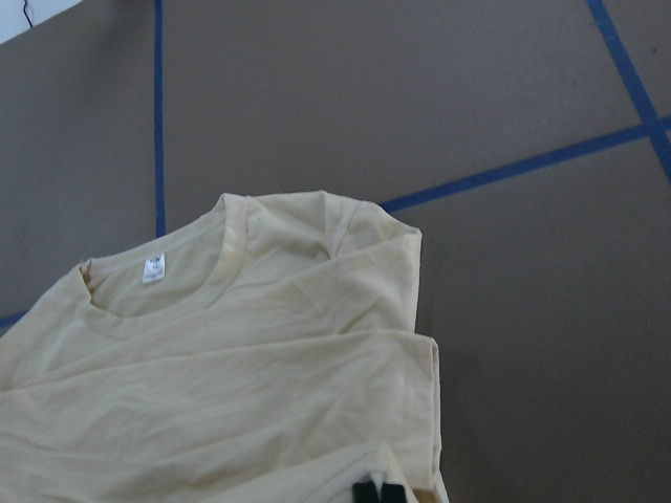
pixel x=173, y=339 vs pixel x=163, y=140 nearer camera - pixel x=173, y=339
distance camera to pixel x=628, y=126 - 327 mm
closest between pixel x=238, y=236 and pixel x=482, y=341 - pixel x=482, y=341
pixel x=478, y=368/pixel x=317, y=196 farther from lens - pixel x=317, y=196
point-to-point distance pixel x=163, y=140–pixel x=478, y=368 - 364 mm
